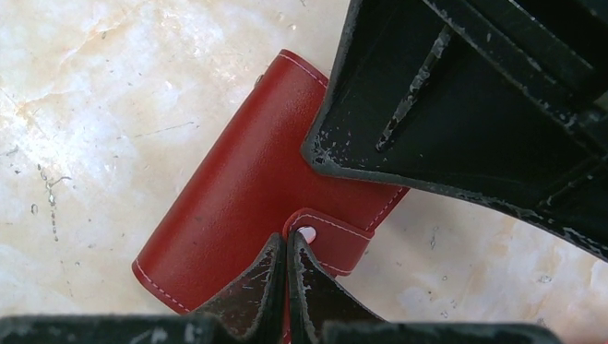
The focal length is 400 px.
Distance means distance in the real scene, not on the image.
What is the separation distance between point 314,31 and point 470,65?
97mm

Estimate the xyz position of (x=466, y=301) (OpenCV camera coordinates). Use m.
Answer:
(0.082, 0.065, 0.199)

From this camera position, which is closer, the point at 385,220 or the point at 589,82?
the point at 589,82

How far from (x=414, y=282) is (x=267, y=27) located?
13.7cm

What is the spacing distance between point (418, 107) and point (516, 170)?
28mm

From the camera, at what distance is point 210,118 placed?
170 mm

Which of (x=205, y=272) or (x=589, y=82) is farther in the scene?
(x=205, y=272)

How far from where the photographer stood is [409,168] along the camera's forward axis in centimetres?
11.4

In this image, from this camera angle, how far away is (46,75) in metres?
0.158

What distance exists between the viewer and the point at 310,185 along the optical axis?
0.152 meters

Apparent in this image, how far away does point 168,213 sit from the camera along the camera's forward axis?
0.512 feet

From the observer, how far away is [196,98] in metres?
0.169

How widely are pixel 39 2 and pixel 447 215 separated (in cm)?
19.7

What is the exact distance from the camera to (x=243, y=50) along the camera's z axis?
170mm

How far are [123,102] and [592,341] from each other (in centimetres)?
26.8

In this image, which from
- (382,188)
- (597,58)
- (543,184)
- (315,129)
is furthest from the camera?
(382,188)

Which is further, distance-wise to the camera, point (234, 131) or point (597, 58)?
point (234, 131)

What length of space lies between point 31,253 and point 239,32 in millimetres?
127

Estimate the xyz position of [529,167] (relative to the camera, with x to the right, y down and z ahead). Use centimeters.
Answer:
(5.0, -0.1, 8.9)

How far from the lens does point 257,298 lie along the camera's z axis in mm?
86

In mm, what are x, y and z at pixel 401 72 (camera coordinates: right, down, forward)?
(25, -26, 104)

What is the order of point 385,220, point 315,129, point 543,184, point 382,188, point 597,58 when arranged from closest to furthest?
point 597,58
point 543,184
point 315,129
point 382,188
point 385,220

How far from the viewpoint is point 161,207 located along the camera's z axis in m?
0.170
